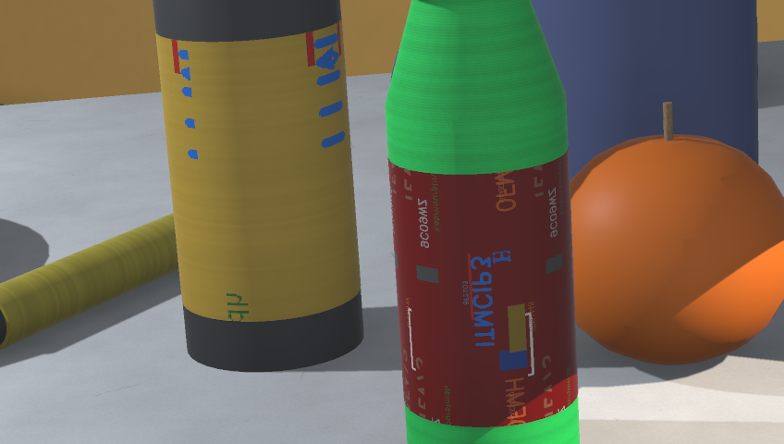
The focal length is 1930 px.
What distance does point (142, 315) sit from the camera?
1.949 feet

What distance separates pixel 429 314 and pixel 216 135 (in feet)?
0.338

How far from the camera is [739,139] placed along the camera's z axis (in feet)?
1.935

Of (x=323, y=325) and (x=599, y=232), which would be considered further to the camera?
(x=323, y=325)

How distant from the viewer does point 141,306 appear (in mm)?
603

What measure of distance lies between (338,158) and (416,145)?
101 mm

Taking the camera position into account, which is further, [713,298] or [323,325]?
[323,325]

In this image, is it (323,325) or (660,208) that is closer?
(660,208)

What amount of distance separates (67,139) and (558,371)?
1.398ft

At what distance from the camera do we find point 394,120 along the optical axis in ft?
1.452

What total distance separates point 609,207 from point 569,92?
0.083 m

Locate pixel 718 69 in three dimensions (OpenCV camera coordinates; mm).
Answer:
(98, -46, 577)

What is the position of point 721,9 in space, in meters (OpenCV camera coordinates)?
(0.098, -0.063, 0.573)

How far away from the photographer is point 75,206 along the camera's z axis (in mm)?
724

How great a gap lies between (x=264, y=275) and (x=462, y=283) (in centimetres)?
10.3

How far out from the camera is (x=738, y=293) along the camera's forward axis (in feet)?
1.627

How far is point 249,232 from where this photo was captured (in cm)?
52.8

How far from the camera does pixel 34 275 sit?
0.581 m

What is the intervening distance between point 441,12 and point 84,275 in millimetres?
201

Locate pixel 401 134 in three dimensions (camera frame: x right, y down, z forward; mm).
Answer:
(2, -20, 441)

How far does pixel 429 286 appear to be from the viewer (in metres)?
0.446
